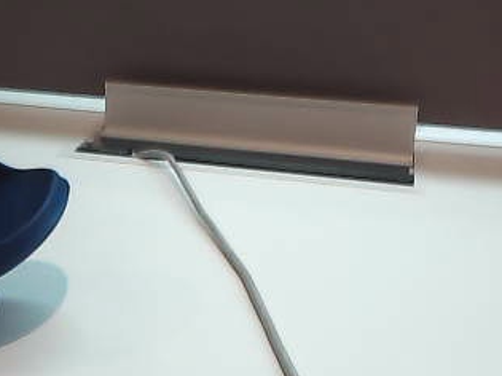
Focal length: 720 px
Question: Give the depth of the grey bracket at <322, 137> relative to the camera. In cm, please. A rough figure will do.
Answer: Around 83 centimetres.

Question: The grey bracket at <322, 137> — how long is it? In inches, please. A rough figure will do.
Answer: Probably 14 inches.

